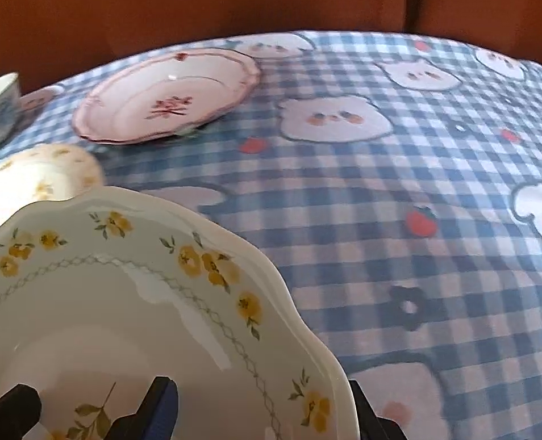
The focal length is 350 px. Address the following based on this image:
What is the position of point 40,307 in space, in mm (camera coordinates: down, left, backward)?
(33, 100, -124)

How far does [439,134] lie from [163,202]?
0.871 feet

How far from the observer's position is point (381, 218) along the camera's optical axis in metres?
0.222

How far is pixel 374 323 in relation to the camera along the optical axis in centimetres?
17.7

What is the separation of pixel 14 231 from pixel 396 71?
40.1cm

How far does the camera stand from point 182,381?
10.9 cm

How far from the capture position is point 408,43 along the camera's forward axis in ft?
1.340

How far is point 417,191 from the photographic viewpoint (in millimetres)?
241

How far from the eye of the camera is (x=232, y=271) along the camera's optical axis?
0.104 metres

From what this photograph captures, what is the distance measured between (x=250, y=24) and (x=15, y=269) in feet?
1.407

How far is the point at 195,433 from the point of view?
101mm

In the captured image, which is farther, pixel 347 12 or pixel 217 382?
pixel 347 12

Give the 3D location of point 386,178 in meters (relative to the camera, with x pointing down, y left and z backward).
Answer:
(-0.033, -0.085, -0.249)

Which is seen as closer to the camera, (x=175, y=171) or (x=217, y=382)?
(x=217, y=382)

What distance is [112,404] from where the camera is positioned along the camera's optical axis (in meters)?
0.108

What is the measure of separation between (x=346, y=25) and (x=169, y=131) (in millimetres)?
328

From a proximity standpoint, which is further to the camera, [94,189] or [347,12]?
[347,12]
